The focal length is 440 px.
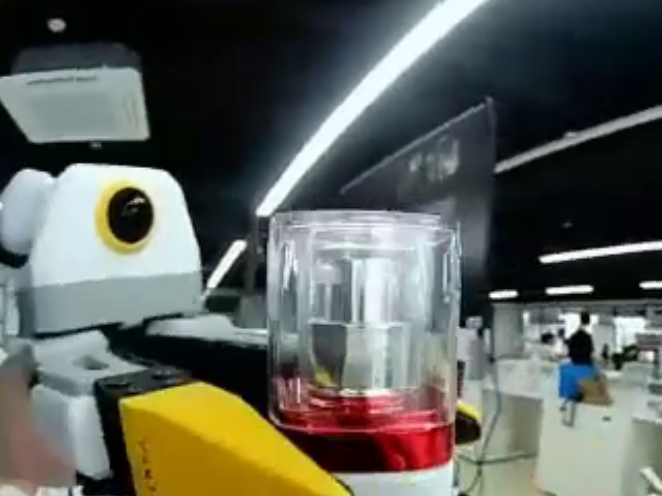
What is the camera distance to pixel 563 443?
2511mm

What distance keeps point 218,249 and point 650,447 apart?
212.19 inches

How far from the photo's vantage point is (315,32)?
7.974 ft

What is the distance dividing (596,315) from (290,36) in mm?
5272

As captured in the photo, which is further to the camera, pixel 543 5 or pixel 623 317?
pixel 623 317

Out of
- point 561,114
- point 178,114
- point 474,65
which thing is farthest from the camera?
point 178,114

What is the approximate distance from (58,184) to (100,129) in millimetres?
3020

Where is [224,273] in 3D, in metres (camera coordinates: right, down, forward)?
(-1.517, 0.329, 6.134)

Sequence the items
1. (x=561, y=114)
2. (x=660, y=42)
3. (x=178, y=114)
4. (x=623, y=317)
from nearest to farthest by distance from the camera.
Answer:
1. (x=660, y=42)
2. (x=561, y=114)
3. (x=178, y=114)
4. (x=623, y=317)

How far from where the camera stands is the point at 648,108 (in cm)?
243.6

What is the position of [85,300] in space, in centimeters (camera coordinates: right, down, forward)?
(-8.6, 1.4, 13.6)

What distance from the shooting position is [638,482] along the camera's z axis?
193.8cm

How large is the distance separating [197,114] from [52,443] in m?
3.567

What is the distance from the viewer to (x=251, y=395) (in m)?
0.145

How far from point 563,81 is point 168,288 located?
317.0 cm

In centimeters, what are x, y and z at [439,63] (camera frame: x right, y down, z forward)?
(67.4, -127.0, 268.2)

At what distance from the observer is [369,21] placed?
7.641ft

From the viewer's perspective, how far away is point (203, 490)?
0.213ft

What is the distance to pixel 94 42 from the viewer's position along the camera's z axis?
2.057 m

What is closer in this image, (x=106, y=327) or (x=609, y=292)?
(x=106, y=327)

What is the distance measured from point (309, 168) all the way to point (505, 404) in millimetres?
2795

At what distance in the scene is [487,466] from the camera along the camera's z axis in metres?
3.367

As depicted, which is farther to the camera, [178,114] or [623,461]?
[178,114]
